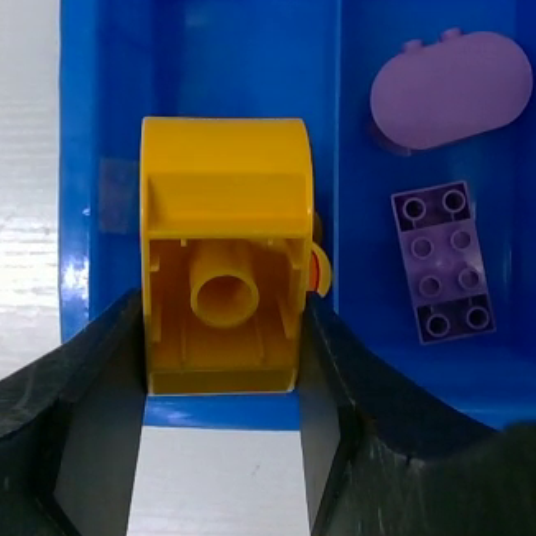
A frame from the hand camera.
Q: the small purple brick at (446, 265), width
Give it in m.
A: Looks like 0.032 m.
Q: How long is it, the small purple brick at (446, 265)? Give it in m.
A: About 0.062 m.
Q: Which one's nearer, the blue tray or the yellow brick at (221, 221)?
A: That's the yellow brick.
